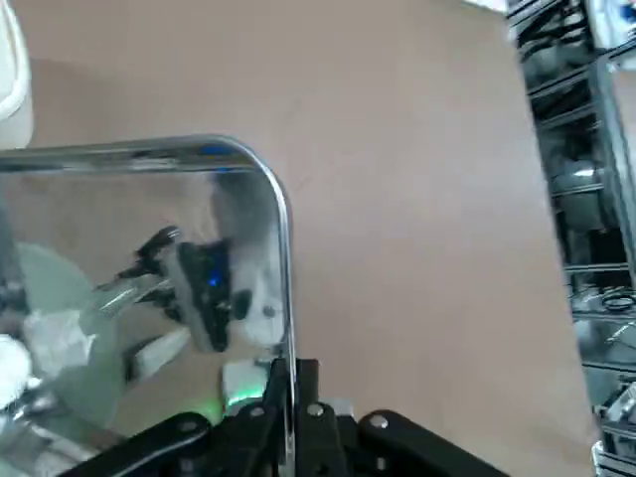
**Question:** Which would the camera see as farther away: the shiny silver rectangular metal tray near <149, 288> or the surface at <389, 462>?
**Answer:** shiny silver rectangular metal tray near <149, 288>

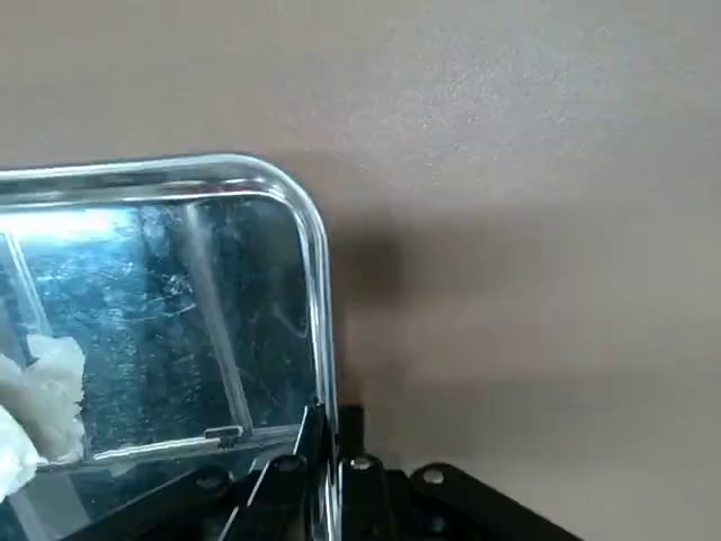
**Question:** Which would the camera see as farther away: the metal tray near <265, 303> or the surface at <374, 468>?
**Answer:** metal tray near <265, 303>

